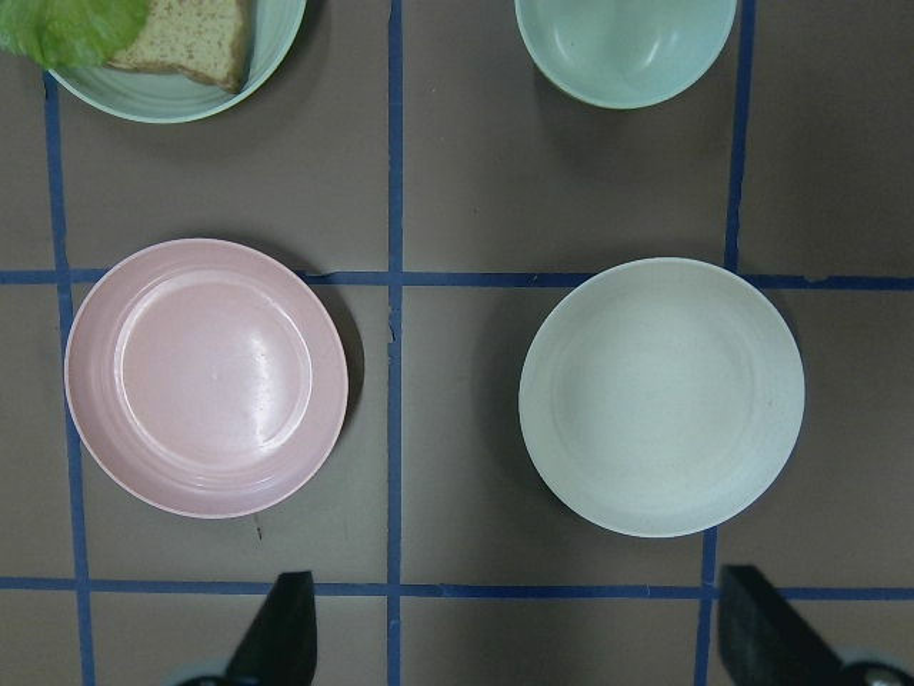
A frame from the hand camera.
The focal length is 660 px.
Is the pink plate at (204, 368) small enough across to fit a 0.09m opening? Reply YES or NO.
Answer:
NO.
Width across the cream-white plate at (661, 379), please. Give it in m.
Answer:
0.199m.
